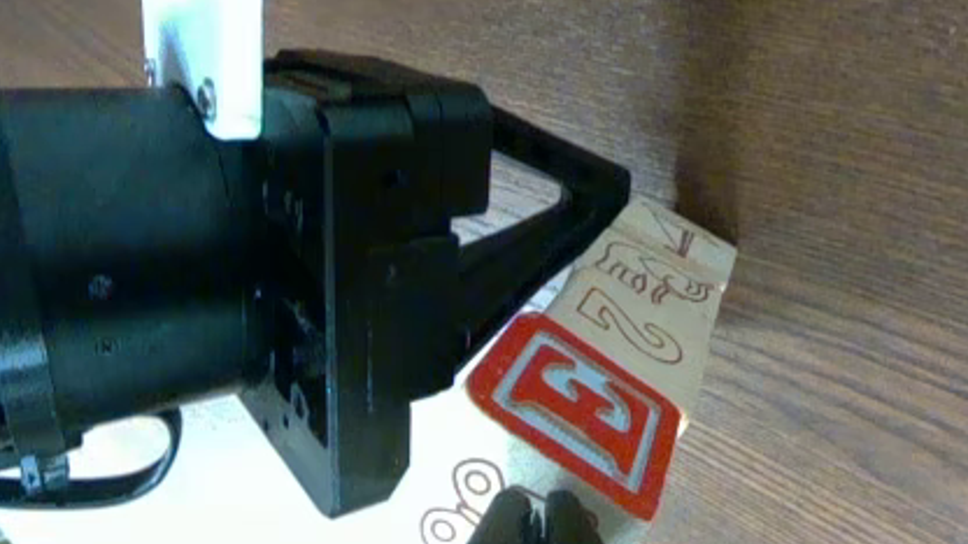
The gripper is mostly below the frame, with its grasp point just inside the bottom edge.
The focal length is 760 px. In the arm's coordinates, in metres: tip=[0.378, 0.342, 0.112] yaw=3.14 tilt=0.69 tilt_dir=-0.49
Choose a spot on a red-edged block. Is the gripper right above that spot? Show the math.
Red-edged block: at (547, 384)
Where the gripper would land: (628, 464)
Offset right in the image: about -0.018 m
Offset up in the image: about 0.009 m
Image right, in the arm's axes = (cos(yaw), sin(yaw)) = (cos(3.14), sin(3.14)) = (-1.000, 0.002)
Image up, in the arm's axes = (-sin(yaw), cos(yaw)) = (-0.002, -1.000)
Move = offset right * image right + offset up * image up = -0.018 * (-1.000, 0.002) + 0.009 * (-0.002, -1.000) = (0.018, -0.009) m
Target = tip + move = (0.378, 0.342) + (0.018, -0.009) = (0.396, 0.333) m
Distance to move = sqrt(0.018^2 + (-0.009)^2) = 0.02012 m
Lined up (within 0.02 m)? 0.02012 >= 0.02, so no
